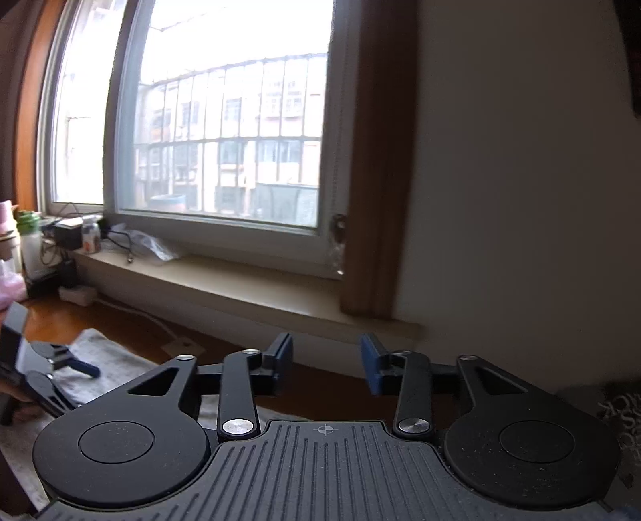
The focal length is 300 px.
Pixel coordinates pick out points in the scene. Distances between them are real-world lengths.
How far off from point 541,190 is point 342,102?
1.042 ft

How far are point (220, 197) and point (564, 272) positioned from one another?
0.602 m

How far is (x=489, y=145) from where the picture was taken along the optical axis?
0.287 metres

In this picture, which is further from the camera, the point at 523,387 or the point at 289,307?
the point at 289,307

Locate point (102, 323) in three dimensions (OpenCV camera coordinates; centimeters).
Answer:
(-46.4, 11.6, 48.7)

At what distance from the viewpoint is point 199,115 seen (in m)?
0.525

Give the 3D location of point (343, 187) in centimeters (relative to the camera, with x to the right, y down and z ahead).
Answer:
(2.6, -12.6, 46.4)

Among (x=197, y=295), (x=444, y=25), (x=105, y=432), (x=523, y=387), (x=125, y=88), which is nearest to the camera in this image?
(x=105, y=432)

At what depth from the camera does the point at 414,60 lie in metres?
0.277

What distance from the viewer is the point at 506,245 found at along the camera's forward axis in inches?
12.40

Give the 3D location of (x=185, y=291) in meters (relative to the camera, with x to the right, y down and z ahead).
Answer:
(-0.227, 0.038, 0.443)

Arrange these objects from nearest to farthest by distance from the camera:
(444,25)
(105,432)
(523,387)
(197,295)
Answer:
(105,432)
(523,387)
(444,25)
(197,295)

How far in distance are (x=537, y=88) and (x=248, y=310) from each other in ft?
1.582

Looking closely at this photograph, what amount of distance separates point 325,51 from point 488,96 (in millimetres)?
299

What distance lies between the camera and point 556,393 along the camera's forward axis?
342 millimetres

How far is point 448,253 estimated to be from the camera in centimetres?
34.0

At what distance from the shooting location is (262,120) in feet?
1.619

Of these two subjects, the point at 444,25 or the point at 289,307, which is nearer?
the point at 444,25

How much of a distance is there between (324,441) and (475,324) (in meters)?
0.362

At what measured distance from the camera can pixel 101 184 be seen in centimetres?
63.5

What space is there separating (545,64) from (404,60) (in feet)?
0.607

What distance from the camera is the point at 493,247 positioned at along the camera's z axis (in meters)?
0.321

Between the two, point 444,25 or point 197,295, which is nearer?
point 444,25
